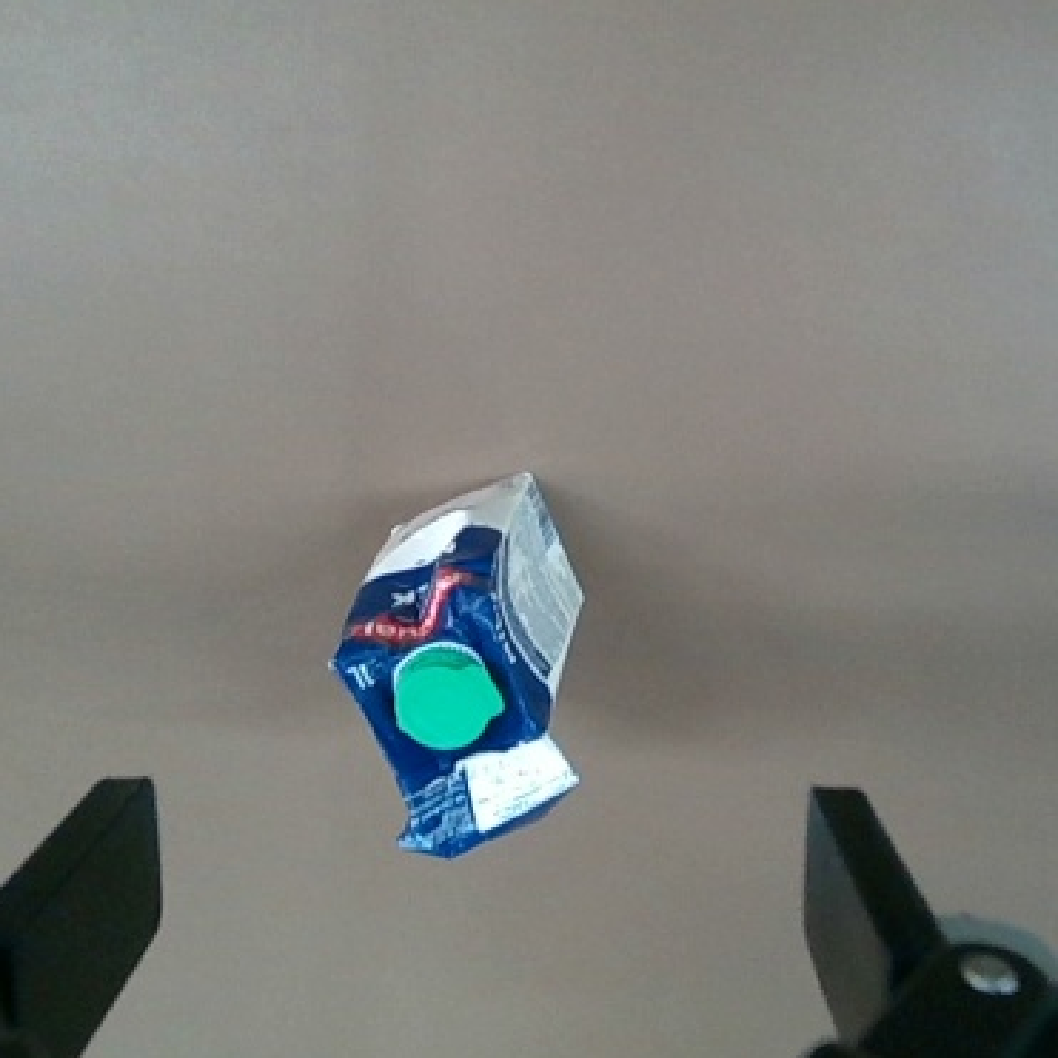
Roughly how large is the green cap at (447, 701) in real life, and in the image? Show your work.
Physical size ≈ 3.4 cm
Edges: (404, 658), (481, 735)
Size in pixels = sqrt((481 - 404)^2 + (735 - 658)^2) = 109 px
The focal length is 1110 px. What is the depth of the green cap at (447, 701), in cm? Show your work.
Distance from the camera = focal length * physical size / size in pixels = 1110 * 3.4 / 109 = 34.6 cm
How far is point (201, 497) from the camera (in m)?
0.538
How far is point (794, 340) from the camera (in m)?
0.522
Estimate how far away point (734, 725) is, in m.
0.551
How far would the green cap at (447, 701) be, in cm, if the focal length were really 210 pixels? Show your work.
Distance from the camera = focal length * physical size / size in pixels = 210 * 3.4 / 109 = 6.6 cm
